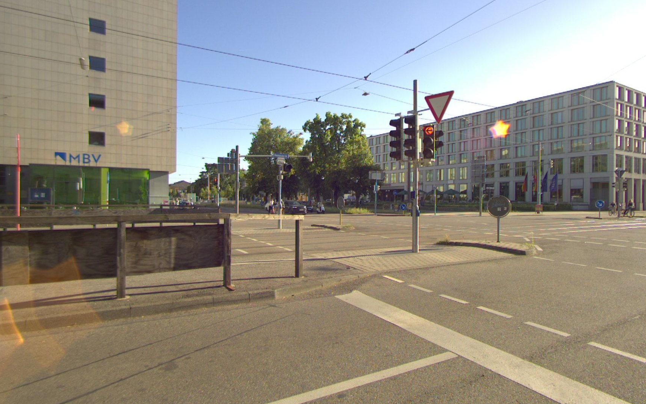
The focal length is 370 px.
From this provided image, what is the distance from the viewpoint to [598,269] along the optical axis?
783 cm

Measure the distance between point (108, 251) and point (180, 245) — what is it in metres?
0.90

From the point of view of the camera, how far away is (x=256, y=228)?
54.7ft

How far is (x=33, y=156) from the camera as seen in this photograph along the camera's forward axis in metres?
31.7

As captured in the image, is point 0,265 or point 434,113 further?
point 434,113

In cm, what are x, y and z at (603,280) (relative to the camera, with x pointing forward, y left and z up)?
(678, -510, -137)

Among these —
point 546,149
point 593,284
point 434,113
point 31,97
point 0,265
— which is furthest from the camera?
point 546,149

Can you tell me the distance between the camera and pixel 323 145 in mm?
68170

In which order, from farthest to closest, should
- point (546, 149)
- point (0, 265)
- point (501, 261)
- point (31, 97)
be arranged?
point (546, 149)
point (31, 97)
point (501, 261)
point (0, 265)

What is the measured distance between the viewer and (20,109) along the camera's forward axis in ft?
102

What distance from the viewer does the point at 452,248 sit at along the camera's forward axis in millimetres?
9932

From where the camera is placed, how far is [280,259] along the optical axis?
7854 mm

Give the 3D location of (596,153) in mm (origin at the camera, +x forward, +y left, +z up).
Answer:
(70336, -51573, 8815)

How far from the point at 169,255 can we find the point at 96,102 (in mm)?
41556

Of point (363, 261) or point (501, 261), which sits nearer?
point (363, 261)

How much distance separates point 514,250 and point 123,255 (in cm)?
931

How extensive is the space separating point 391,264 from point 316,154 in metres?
58.2

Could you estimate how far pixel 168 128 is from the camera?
37081 mm

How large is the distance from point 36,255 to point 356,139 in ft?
179

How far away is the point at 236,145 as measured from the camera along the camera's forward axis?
109 feet

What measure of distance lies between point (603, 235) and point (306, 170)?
57.1m

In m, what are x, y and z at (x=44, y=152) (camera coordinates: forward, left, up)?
(32.04, 24.13, 4.12)

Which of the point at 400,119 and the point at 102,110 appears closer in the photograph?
the point at 400,119
